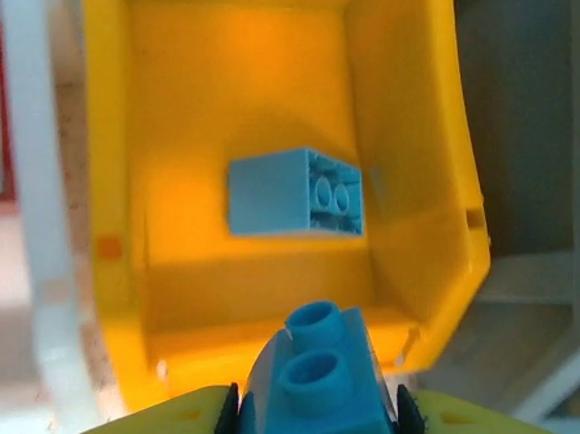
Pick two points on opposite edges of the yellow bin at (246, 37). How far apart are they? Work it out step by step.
Physical span ≈ 11.7 cm
Edge pixels: (90, 166), (469, 142)
Span in pixels = √((469 - 90)² + (166 - 142)²) = 380 px
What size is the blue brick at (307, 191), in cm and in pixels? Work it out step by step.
Physical span ≈ 5.9 cm
Edge pixels: (229, 191), (362, 191)
Span in pixels = 362 - 229 = 133 px
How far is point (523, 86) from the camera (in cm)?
17.4
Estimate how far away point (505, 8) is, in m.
0.190
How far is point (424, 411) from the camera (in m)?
0.078
